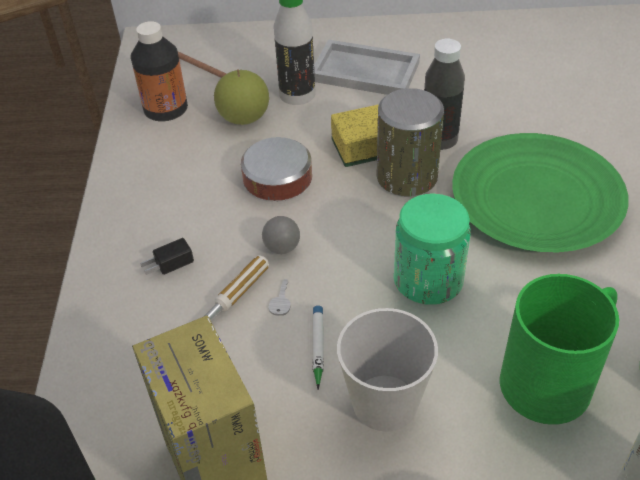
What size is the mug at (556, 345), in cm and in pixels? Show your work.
Real span ≈ 14.1 cm
Endpoints: (532, 420), (579, 277)
Span in pixels = sqrt((579 - 532)^2 + (420 - 277)^2) = 151 px
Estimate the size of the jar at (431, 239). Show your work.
Real span ≈ 11.4 cm
Endpoints: (426, 303), (436, 194)
Span in pixels = sqrt((436 - 426)^2 + (303 - 194)^2) = 109 px
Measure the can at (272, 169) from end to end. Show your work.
Real span ≈ 8.3 cm
Endpoints: (241, 169), (311, 169)
Span in pixels = 311 - 241 = 70 px
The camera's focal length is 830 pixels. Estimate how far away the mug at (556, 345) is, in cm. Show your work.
Depth = focal length * real span / span in pixels = 830 * 14.1 / 151 = 77.5 cm
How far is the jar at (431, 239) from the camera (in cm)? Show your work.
Depth = focal length * real span / span in pixels = 830 * 11.4 / 109 = 86.8 cm
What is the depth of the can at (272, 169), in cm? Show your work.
Depth = focal length * real span / span in pixels = 830 * 8.3 / 70 = 98.4 cm
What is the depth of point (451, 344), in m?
0.838
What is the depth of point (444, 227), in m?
0.813
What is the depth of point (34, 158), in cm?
243.4
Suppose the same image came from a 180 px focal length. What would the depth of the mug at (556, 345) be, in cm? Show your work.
Depth = focal length * real span / span in pixels = 180 * 14.1 / 151 = 16.8 cm
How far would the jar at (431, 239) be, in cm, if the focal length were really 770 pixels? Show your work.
Depth = focal length * real span / span in pixels = 770 * 11.4 / 109 = 80.5 cm
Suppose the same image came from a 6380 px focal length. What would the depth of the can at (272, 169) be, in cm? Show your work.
Depth = focal length * real span / span in pixels = 6380 * 8.3 / 70 = 756.5 cm
